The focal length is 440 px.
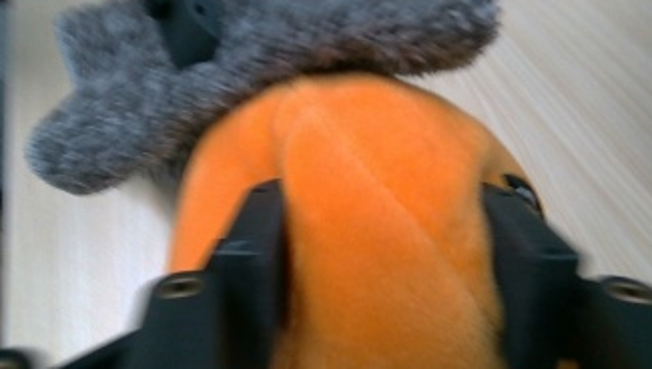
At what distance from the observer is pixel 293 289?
0.272 ft

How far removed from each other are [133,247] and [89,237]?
0.023m

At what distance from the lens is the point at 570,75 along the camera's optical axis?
276mm

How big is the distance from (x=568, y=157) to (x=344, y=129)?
197 mm

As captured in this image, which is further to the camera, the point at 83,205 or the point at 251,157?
the point at 83,205

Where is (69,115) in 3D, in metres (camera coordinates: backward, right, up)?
(-0.133, -0.078, 0.021)

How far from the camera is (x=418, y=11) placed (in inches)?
4.24

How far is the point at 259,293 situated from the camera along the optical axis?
0.234 feet

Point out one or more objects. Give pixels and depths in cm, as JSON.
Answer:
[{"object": "orange plush ball", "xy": [372, 241], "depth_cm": 8.1}]

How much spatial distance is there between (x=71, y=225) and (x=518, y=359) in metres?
0.212

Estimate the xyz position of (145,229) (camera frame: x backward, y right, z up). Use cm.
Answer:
(-21.4, -8.8, -2.2)

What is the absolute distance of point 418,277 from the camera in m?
0.078

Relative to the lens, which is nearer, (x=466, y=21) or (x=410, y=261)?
(x=410, y=261)

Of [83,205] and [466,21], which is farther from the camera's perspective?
[83,205]

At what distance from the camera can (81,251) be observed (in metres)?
0.207

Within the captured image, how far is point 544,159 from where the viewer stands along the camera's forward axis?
0.780ft

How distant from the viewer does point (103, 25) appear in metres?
0.141

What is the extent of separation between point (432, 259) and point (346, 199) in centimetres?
2.0
